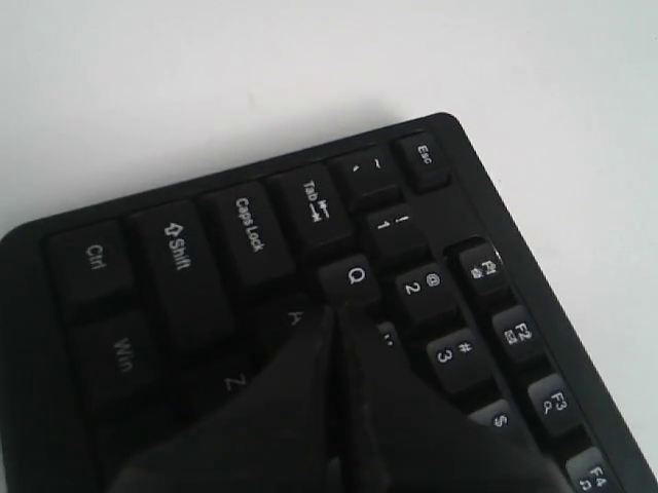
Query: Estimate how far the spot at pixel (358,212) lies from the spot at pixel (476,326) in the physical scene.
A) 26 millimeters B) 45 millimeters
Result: B
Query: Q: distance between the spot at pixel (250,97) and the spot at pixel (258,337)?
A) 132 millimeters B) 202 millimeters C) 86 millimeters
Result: C
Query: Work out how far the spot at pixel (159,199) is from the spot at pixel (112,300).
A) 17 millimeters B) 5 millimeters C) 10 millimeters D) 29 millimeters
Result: D
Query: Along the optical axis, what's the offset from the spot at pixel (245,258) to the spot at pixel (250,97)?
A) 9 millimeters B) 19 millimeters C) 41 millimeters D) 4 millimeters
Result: C
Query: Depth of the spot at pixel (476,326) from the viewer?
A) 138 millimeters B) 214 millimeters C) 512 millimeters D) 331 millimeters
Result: A
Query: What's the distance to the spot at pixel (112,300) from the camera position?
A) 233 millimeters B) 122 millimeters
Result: B
